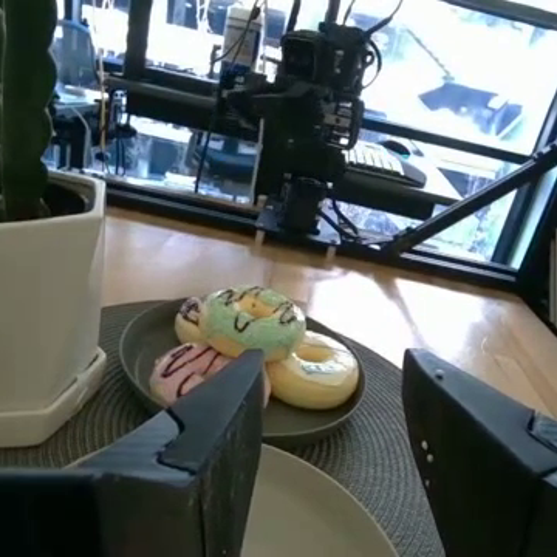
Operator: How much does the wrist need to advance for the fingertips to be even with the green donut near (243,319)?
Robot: 0.238 m from the fingertips.
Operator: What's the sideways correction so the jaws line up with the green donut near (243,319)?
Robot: My estimate is 0.046 m to the left.
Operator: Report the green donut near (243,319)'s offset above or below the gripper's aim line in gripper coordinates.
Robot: You'd move 0.093 m down.
